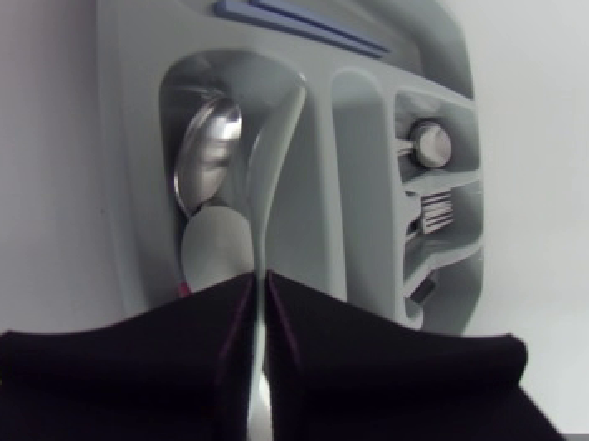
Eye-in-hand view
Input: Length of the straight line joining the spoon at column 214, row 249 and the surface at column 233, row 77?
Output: Approximately 2.0 inches.
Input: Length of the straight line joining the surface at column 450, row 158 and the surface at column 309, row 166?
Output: Approximately 10.7 inches.
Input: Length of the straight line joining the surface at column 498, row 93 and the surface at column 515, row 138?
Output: Approximately 3.2 inches.
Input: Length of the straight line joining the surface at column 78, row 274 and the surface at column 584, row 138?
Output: Approximately 27.0 inches.
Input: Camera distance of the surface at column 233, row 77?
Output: Around 4.1 inches.
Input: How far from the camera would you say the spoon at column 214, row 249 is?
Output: It's roughly 4.2 inches from the lens.
